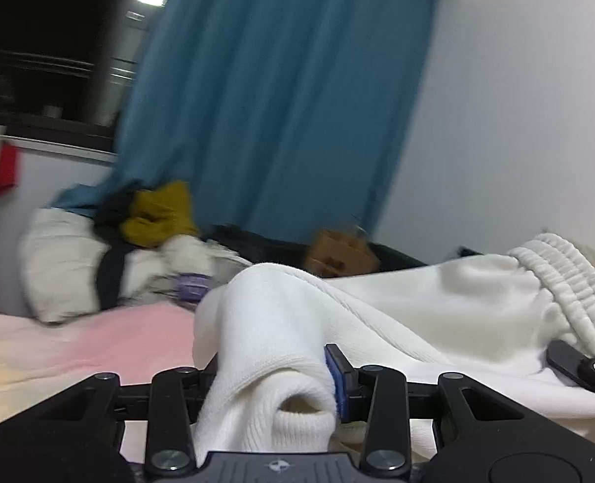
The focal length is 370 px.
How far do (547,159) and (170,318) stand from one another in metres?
1.600

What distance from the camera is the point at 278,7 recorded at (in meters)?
1.621

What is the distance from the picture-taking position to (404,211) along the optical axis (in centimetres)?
196.0

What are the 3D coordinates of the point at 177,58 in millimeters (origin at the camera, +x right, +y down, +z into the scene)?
(-524, -830, 1439)

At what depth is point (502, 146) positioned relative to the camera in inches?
59.95

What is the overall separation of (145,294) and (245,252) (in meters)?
0.514

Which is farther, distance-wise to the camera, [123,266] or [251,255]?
[251,255]

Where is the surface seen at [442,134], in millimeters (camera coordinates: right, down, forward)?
(782, -585, 1815)

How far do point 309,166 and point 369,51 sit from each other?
2.591 ft

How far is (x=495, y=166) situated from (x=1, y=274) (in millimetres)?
2357

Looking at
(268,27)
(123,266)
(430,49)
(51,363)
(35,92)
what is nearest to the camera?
(51,363)

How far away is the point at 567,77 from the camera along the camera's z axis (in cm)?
125.2

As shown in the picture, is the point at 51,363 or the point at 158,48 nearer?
the point at 51,363

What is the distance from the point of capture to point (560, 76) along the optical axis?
1279 mm

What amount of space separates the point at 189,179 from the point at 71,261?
771mm

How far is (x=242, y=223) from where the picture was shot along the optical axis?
6.005 feet

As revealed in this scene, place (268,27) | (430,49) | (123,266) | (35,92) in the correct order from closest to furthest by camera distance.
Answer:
1. (123,266)
2. (35,92)
3. (268,27)
4. (430,49)

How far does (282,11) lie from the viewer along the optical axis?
1638mm

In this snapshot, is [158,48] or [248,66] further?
[248,66]

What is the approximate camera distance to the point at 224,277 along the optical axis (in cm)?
121.1

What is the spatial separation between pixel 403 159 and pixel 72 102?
1789mm

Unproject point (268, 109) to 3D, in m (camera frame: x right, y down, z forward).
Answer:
(-0.141, -0.660, 1.742)

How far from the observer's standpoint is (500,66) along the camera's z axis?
5.091 ft
